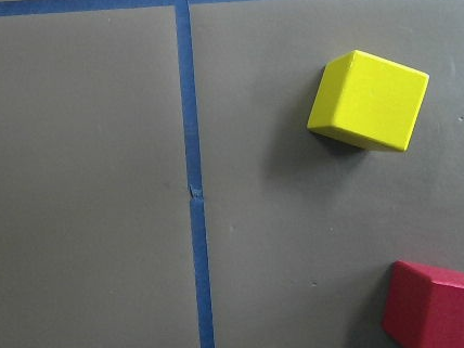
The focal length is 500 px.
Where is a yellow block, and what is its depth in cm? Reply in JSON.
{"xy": [369, 99], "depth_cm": 29.9}
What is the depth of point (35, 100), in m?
0.34
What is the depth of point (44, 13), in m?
0.34
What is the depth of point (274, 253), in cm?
34.8
